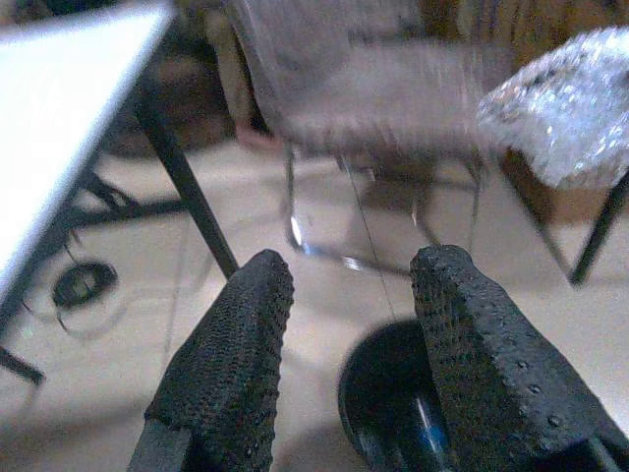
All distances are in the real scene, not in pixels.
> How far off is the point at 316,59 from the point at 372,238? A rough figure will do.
~46 cm
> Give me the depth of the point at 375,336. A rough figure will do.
~62 cm
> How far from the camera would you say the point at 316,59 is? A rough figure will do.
~89 cm
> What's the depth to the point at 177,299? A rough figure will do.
~103 cm
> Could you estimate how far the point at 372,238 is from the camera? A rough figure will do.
~107 cm
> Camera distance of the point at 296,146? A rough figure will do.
~83 cm
